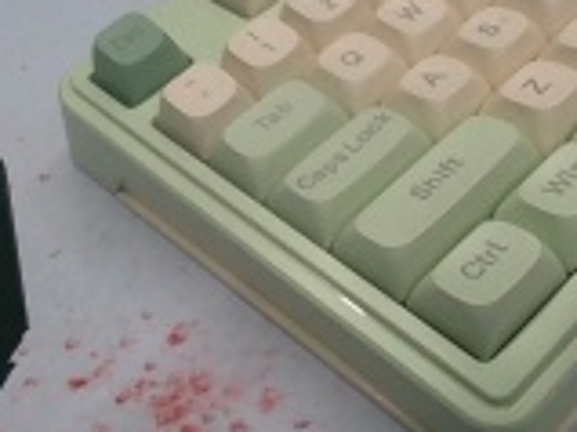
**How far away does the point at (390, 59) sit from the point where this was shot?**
approximately 17.3 cm

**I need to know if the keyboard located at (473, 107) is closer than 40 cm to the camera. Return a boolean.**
true

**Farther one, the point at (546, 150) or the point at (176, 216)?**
the point at (176, 216)

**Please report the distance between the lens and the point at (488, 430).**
approximately 12.5 cm

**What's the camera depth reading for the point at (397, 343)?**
approximately 13.7 cm

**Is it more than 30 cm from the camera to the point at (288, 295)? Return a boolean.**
false

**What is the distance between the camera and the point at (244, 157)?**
approximately 16.1 cm

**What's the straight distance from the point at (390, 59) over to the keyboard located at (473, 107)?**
approximately 2.2 cm

